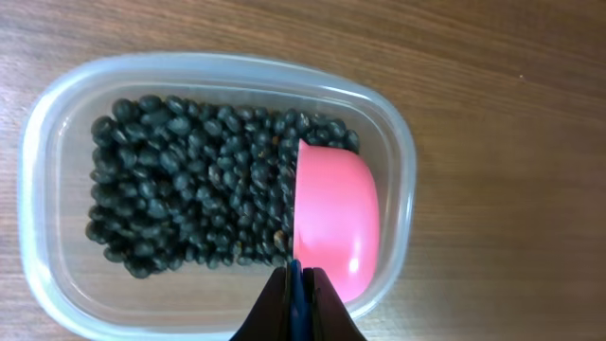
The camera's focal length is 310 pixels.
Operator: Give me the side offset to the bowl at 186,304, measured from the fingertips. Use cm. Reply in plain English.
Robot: The left-right offset of the bowl at 186,304 with respect to the end effector is 7.6 cm to the left.
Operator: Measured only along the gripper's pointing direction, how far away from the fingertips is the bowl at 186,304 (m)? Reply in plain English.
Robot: Depth-wise, along the approach, the bowl at 186,304 lies in front of the fingers by 0.074 m.
